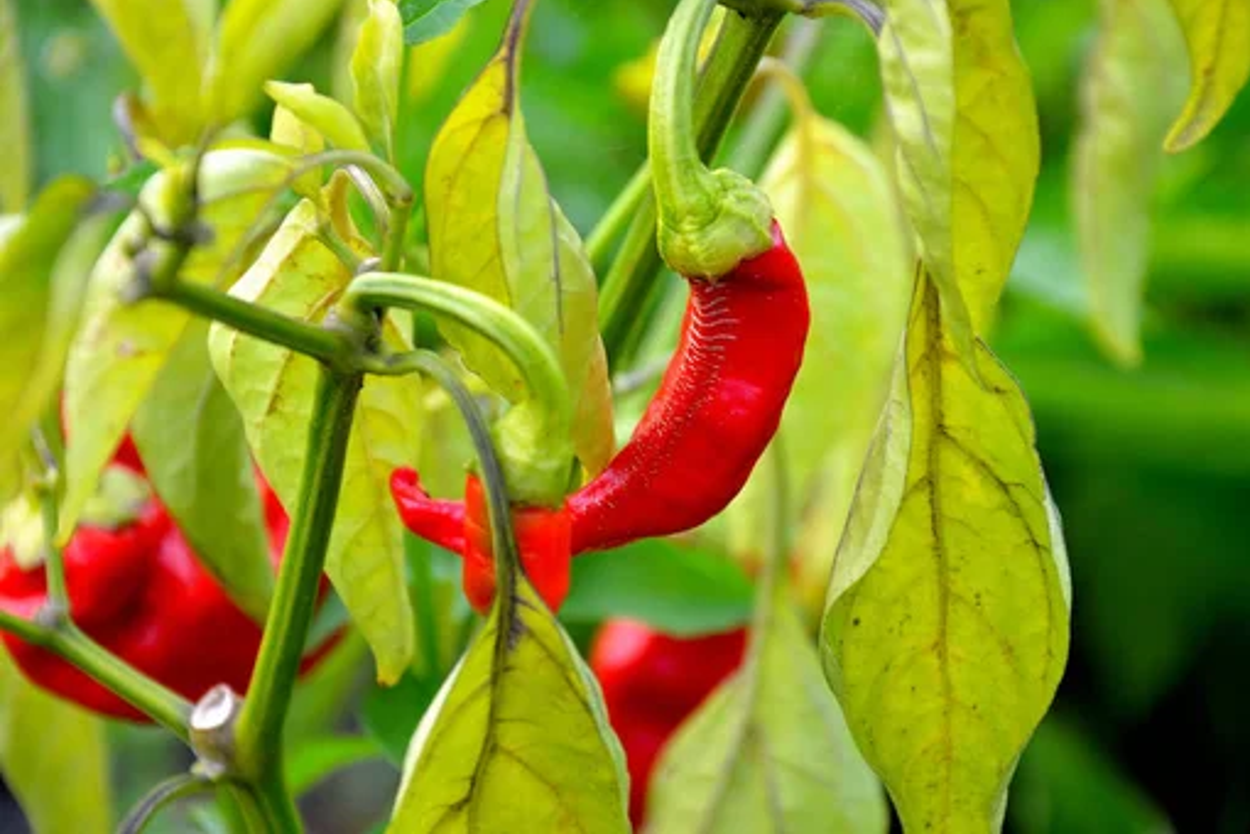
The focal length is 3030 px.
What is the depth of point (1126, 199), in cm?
70.3
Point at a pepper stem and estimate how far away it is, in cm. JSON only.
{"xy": [675, 160], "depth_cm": 44.8}
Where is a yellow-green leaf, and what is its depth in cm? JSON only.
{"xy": [287, 423], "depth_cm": 51.2}
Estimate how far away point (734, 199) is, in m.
0.450
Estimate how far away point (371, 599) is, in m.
0.522
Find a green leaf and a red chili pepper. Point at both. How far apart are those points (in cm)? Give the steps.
Green leaf: at (957, 101), depth ≈ 46.8 cm
Red chili pepper: at (704, 408), depth ≈ 46.6 cm
Difference across the image ≈ 6.1 cm
Depth difference = 46.8 - 46.6 = 0.2 cm
Straight-line distance = √(difference across the image² + depth difference²) = √(6.1² + 0.2²) = 6.1 cm
